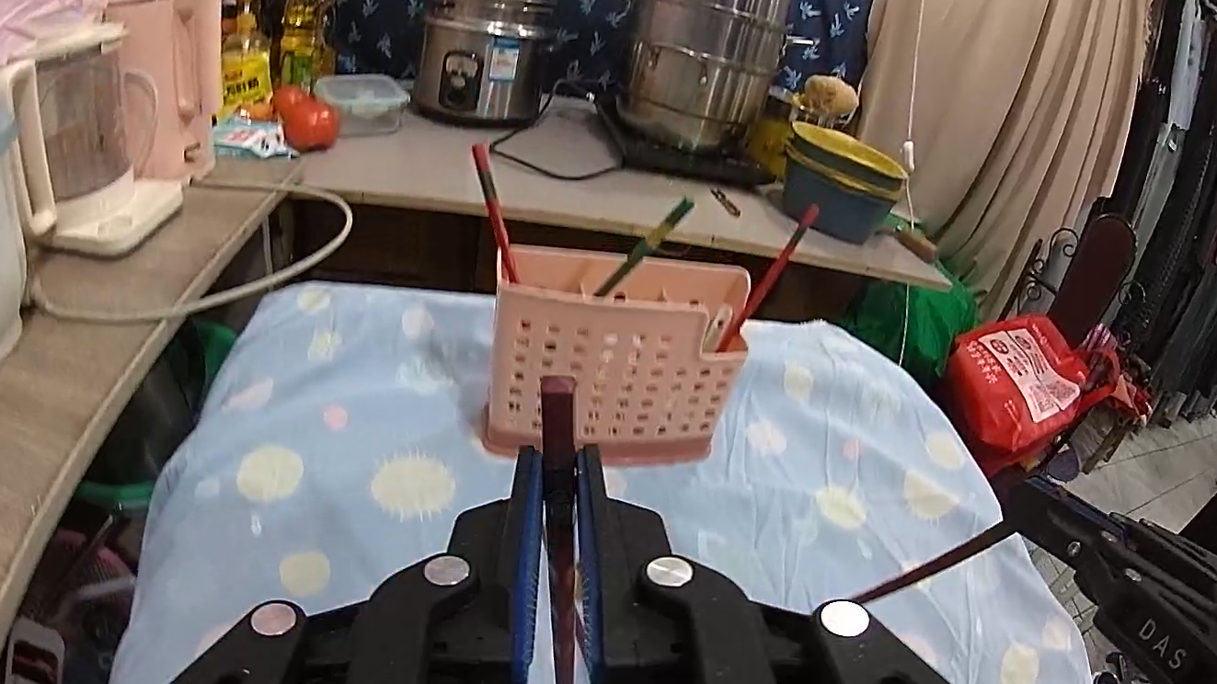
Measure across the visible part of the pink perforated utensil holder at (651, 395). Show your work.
Physical size ≈ 17.9 cm
Edges: (492, 347), (739, 370)
Size in pixels = √((739 − 492)² + (370 − 347)²) = 248 px
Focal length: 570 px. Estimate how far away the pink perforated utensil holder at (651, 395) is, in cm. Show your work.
Depth = focal length × physical size ÷ size in pixels = 570 × 17.9 ÷ 248 = 41.1 cm
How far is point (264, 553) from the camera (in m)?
0.304
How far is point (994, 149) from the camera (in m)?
1.054
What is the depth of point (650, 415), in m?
0.409
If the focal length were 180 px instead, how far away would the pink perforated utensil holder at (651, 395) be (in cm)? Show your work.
Depth = focal length × physical size ÷ size in pixels = 180 × 17.9 ÷ 248 = 13.0 cm
